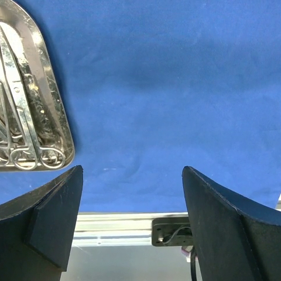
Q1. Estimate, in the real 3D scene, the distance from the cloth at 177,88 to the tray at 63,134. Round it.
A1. 11 centimeters

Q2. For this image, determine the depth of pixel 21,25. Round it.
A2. 16 centimeters

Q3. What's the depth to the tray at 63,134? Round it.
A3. 22 centimeters

